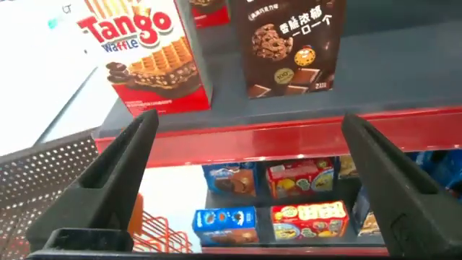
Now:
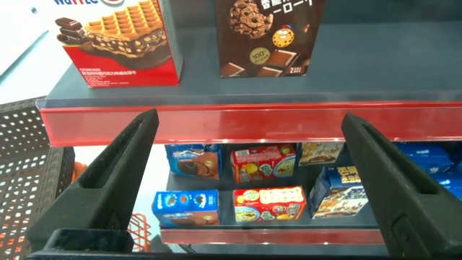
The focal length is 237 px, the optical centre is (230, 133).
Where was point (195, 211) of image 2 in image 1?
[234, 228]
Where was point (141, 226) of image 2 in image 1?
[183, 244]
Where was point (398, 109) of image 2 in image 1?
[436, 116]
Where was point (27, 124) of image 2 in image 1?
[84, 152]
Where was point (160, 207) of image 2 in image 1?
[200, 225]
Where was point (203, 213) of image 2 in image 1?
[242, 230]
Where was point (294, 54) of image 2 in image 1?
[317, 71]
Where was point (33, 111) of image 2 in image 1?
[88, 140]
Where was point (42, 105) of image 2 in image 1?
[96, 135]
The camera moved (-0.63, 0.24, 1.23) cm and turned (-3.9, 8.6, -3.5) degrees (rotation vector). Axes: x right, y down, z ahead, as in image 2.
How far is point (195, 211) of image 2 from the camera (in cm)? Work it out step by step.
In image 1: (234, 228)
Lens distortion: small
With the camera's turn undone = (234, 228) rotated by (3.9, -8.6, 3.5) degrees = (193, 210)
Disparity in x = 193 − 195 = -2 px, too small to triangulate
Estimated depth ≈ 48.7 cm
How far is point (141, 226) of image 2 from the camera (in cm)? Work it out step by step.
In image 1: (183, 244)
Lens distortion: small
With the camera's turn undone = (183, 244) rotated by (3.9, -8.6, 3.5) degrees = (140, 225)
Disparity in x = 140 − 141 = -1 px, too small to triangulate
Estimated depth ≈ 51.7 cm
